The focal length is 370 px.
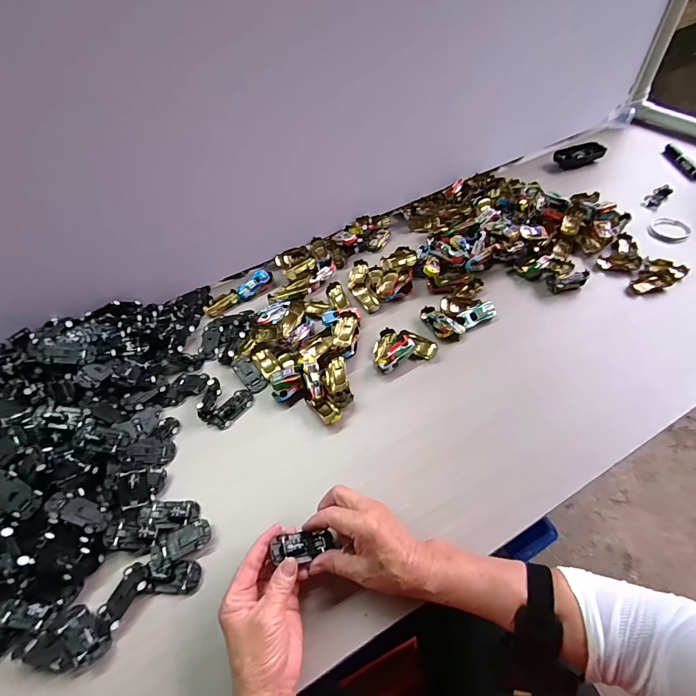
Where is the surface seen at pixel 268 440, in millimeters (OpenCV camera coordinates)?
(-107, 125, 506)

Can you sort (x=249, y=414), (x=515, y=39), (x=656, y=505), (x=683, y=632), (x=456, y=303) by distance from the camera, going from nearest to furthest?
1. (x=683, y=632)
2. (x=249, y=414)
3. (x=456, y=303)
4. (x=515, y=39)
5. (x=656, y=505)

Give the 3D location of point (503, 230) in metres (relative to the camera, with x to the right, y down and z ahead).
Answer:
(0.263, -0.198, 0.629)

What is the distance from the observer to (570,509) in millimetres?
1062

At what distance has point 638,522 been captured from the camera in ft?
3.41

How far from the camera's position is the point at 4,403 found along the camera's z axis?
482mm

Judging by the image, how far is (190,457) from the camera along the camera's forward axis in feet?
1.64

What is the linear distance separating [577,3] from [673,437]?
122.5cm

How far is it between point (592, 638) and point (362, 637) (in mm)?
205

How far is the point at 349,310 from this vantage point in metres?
0.58

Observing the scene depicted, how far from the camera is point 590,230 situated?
0.67m

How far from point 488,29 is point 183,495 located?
123.2cm

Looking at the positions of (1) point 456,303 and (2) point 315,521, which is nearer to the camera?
(2) point 315,521

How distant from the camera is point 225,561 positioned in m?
0.42

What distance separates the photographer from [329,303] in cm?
63.8

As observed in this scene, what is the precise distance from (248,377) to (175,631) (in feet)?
0.99

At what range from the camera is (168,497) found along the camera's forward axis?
1.523 feet

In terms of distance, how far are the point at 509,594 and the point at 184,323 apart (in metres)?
0.58

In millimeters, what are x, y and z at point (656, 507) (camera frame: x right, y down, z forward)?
(886, 457, 1057)

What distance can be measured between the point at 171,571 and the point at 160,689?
9.9cm

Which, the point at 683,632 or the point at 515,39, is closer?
the point at 683,632

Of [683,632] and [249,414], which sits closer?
[683,632]

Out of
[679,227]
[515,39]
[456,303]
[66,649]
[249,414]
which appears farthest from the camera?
[515,39]
